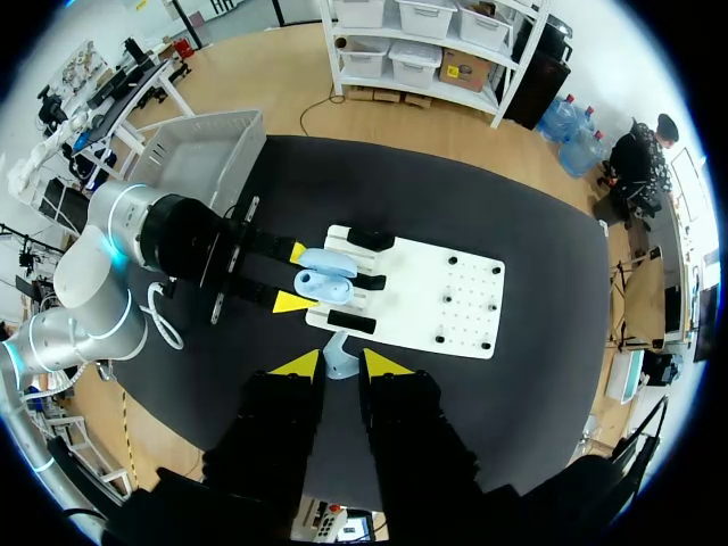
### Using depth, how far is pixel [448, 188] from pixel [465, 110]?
149.0 centimeters.

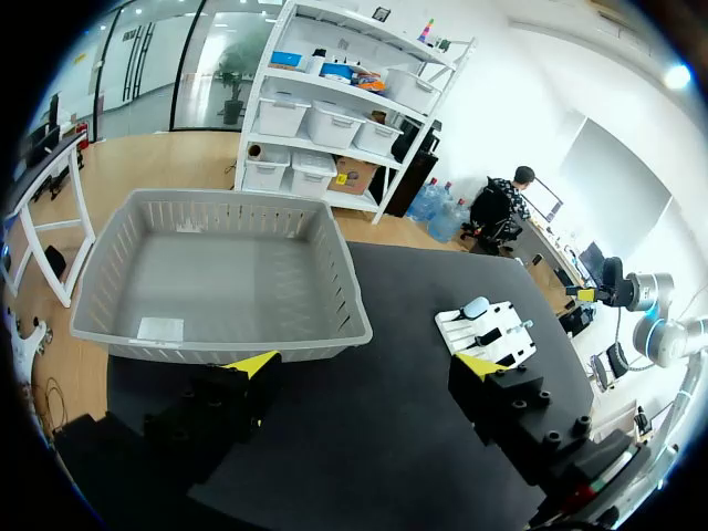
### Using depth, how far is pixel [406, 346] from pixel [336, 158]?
160.5 centimeters.

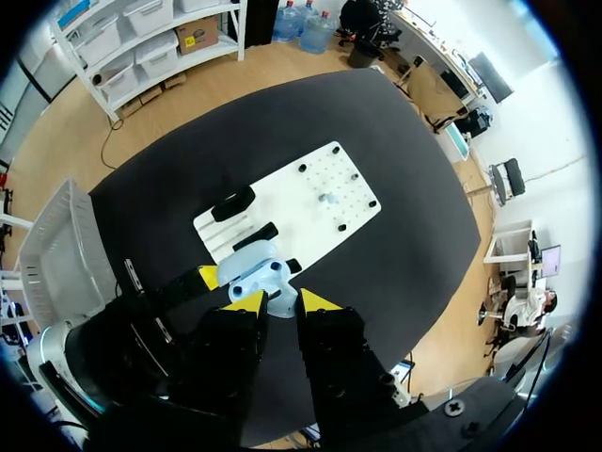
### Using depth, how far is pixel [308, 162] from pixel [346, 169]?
7.5 centimeters.

